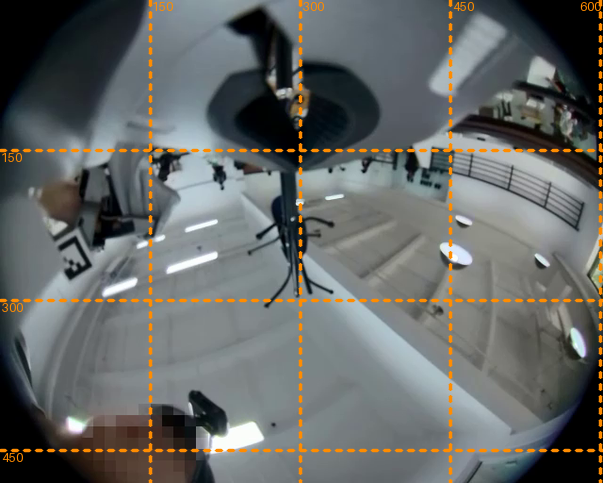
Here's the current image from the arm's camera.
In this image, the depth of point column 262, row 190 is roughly 19.8 feet.
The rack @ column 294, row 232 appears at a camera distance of 1.6 feet.
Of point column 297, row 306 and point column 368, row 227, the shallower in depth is point column 297, row 306.
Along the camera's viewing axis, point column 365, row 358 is 3.8 feet out.
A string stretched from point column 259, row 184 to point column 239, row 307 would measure 16.5 feet.
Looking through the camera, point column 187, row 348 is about 6.1 feet away.
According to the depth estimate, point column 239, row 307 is 9.1 feet from the camera.
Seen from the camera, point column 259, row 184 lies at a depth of 19.3 feet.
